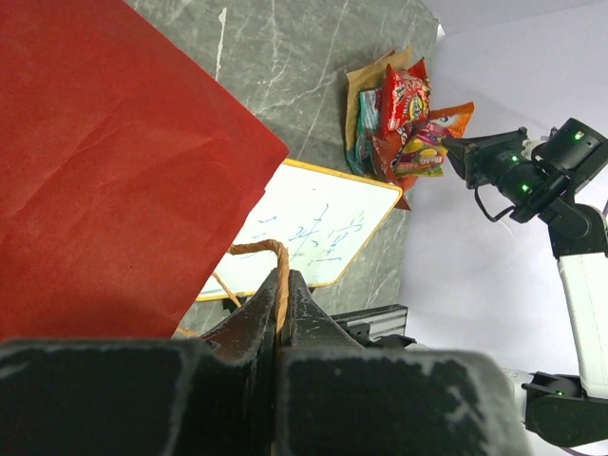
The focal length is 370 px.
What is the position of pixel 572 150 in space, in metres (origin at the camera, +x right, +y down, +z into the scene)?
(0.342, -0.102, 0.467)

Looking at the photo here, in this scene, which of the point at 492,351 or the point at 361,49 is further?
the point at 492,351

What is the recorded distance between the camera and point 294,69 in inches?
22.36

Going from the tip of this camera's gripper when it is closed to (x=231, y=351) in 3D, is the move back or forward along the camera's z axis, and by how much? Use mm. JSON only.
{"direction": "back", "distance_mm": 76}

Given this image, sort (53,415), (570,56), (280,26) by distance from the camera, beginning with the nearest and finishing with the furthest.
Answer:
(53,415) < (280,26) < (570,56)

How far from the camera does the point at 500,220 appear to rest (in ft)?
2.730

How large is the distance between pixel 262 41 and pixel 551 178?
1.409 feet

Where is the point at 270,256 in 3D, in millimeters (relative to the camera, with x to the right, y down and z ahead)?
(-43, 35, 491)

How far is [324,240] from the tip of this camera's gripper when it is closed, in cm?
39.8

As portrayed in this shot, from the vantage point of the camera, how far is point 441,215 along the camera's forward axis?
3.035ft

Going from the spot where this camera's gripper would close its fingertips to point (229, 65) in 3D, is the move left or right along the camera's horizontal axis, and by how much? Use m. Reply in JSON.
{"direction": "left", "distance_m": 0.097}

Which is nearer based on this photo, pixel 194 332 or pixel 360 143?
pixel 194 332

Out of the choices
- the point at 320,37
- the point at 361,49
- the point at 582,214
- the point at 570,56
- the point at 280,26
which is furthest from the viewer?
the point at 570,56

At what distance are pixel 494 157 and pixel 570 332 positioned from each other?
1.437 feet

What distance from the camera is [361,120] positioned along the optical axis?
2.078ft

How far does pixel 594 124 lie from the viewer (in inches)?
28.68

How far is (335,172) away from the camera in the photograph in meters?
0.450

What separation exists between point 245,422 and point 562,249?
0.542 m

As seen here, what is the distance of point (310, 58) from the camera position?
589 mm

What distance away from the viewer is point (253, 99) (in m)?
0.517

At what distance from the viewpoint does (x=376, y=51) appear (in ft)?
2.375

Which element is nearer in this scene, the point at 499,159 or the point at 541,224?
the point at 499,159

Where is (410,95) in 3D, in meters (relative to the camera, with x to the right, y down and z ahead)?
(0.180, -0.225, 0.618)

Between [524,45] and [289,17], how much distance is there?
59.2cm

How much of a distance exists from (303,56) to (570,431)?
0.634 meters

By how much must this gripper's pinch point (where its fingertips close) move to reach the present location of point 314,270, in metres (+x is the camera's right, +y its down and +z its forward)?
(0.017, 0.044, 0.439)

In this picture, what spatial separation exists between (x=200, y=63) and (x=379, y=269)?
573 millimetres
